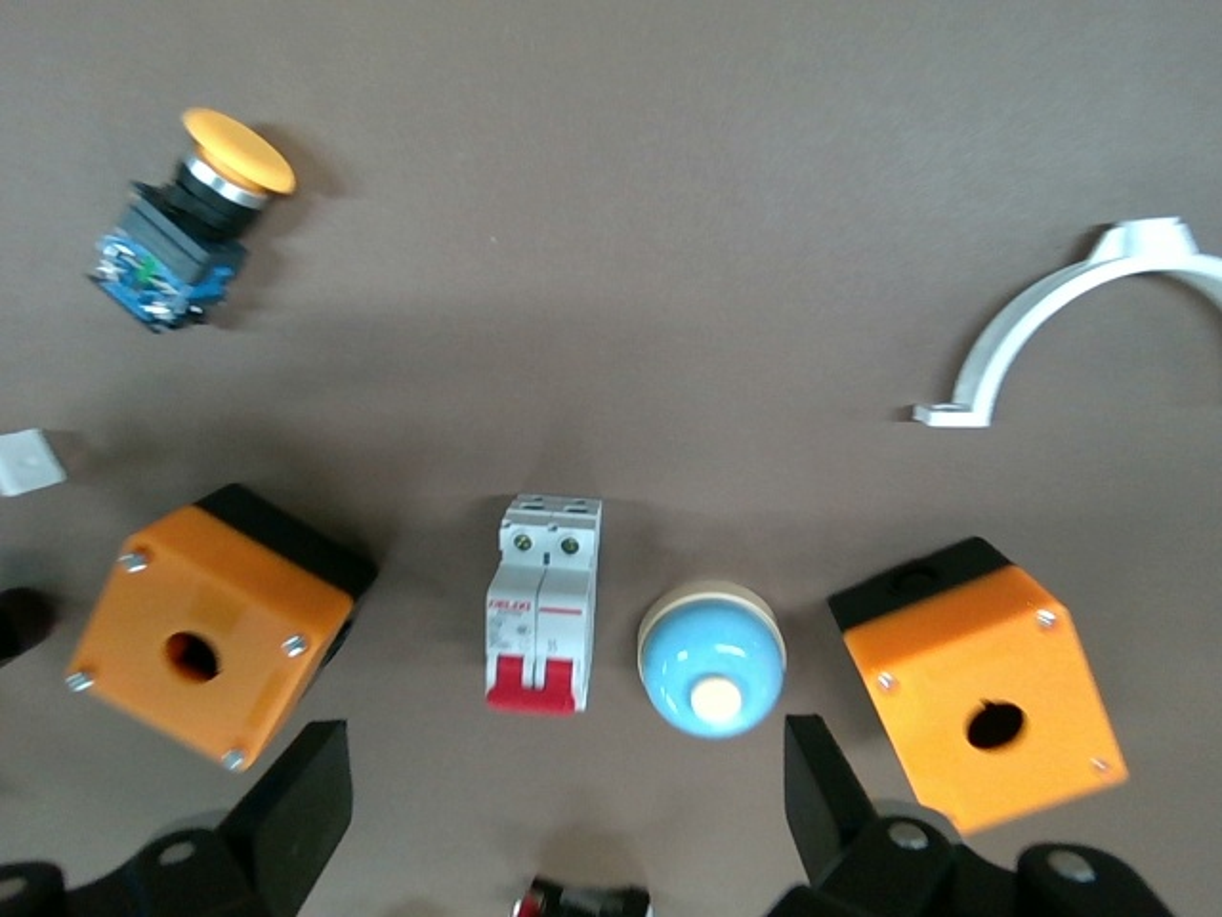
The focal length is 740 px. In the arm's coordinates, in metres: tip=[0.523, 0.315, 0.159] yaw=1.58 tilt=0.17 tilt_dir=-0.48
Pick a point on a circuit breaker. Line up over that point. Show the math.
Circuit breaker: at (543, 604)
Going straight down, the gripper lands at: (615, 505)
Offset right in the picture ≈ -0.021 m
Offset up in the picture ≈ -0.015 m
Picture right, in the arm's axes = (cos(yaw), sin(yaw)) = (cos(1.58), sin(1.58)) = (-0.009, 1.000)
Picture up, in the arm's axes = (-sin(yaw), cos(yaw)) = (-1.000, -0.009)
Move = offset right * picture right + offset up * picture up = -0.021 * (-0.009, 1.000) + (-0.015) * (-1.000, -0.009) = (0.015, -0.021) m
Goal = tip + move = (0.523, 0.315) + (0.015, -0.021) = (0.538, 0.294) m
Distance to move = sqrt(0.015^2 + (-0.021)^2) = 0.026 m
Lined up already (within 0.02 m)? 0.026 >= 0.02, so no
